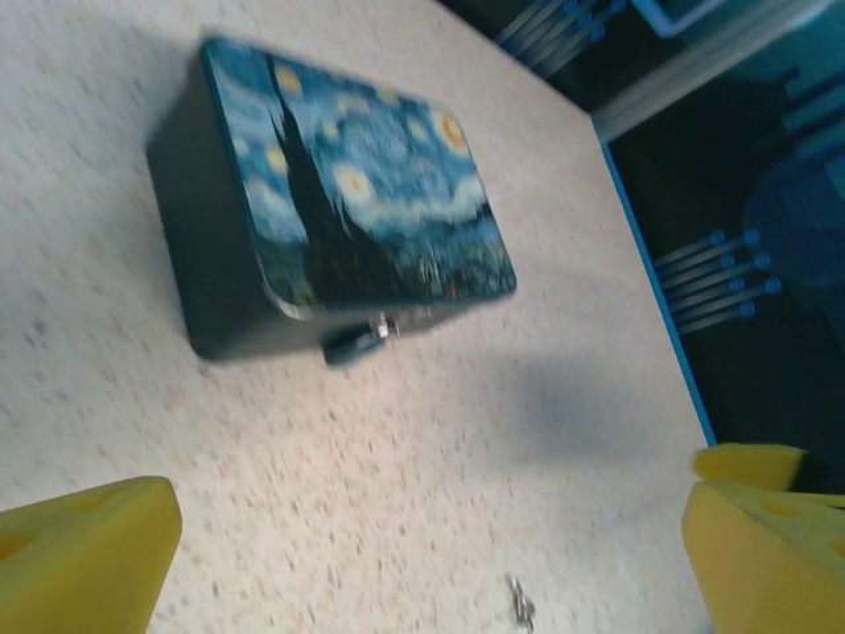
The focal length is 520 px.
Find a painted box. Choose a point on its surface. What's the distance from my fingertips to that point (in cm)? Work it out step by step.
Where the fingertips would meet: at (429, 505), depth ≈ 9.3 cm
Painted box: at (330, 223), depth ≈ 22.0 cm
Ahead = object depth - fingertip depth = 22.0 - 9.3 = 12.7 cm
Right of the fingertips ≈ -4.1 cm
Down from the fingertips ≈ -7.4 cm
Total distance = √(ahead² + right² + down²) = √(12.7² + (-4.1)² + (-7.4)²) = 15.3 cm
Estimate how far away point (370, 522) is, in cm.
26.9
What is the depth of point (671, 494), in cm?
53.4
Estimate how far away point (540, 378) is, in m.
0.44
